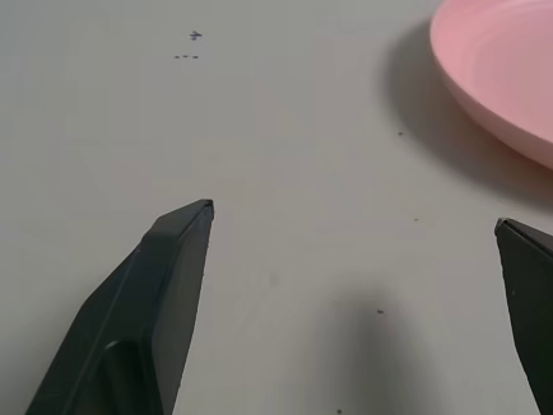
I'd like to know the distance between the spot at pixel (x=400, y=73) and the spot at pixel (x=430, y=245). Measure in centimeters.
approx 11.6 centimeters
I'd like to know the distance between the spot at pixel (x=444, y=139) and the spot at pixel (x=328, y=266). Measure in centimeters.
approx 8.7 centimeters
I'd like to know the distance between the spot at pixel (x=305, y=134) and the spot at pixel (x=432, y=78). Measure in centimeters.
approx 7.8 centimeters
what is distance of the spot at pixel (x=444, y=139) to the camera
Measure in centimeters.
Depth: 22.3 centimeters.
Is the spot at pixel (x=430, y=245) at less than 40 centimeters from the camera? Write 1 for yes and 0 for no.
1
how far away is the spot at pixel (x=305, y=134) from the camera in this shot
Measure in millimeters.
The depth is 237 millimeters.
